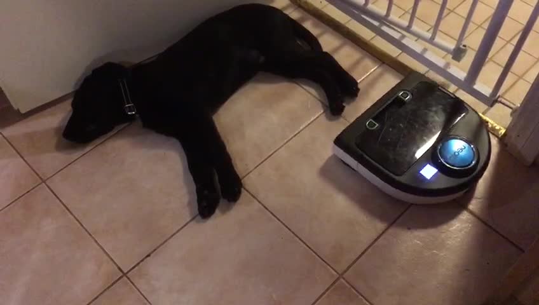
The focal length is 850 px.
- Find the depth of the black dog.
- 1.91 m
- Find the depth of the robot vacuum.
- 1.83 m
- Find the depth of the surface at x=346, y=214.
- 1.82 m
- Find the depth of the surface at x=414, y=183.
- 1.78 m
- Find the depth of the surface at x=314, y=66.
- 1.99 m
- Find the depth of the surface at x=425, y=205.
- 1.83 m
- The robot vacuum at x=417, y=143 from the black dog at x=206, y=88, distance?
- 0.49 m
